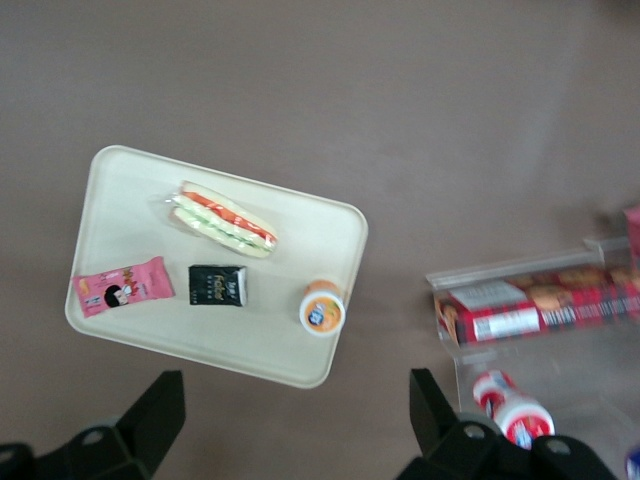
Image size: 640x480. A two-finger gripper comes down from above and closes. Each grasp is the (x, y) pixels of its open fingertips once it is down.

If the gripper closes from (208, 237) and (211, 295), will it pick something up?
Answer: No

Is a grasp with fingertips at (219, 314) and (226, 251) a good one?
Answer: Yes

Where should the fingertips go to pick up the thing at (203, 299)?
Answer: [[220, 257], [220, 309]]

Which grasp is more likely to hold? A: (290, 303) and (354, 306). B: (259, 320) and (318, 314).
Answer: A

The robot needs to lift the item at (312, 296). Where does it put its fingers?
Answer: [[293, 306], [351, 307]]

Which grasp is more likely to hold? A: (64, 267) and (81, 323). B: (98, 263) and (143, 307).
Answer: B

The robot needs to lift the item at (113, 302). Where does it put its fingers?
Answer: [[121, 259], [135, 307]]

